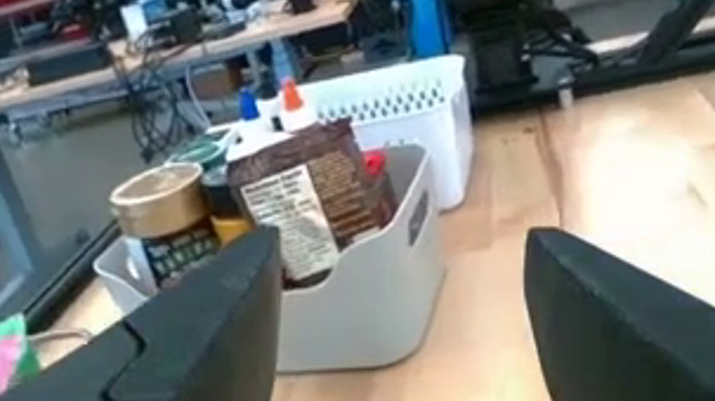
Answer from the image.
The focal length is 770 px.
Input: How much is the distance from the spot at (x=364, y=36) to the spot at (x=702, y=100)? In metres, please.
Output: 1.64
Input: What distance is the spot at (x=60, y=168) from the camera at? In metres, please.
Output: 4.13
Input: What depth would a depth sensor at the camera report for the spot at (x=702, y=100)? In metres, please.
Output: 0.66
Input: What is the distance between the camera and the spot at (x=64, y=163)? In metres, please.
Output: 4.22
Input: What is the true 3D distance from the spot at (x=60, y=168) to the spot at (x=46, y=347)? In metres, please.
Output: 3.84
Input: For this image, is the camera closer to the spot at (x=17, y=107) or not, when compared with the spot at (x=46, y=347)? (yes/no)
Output: no
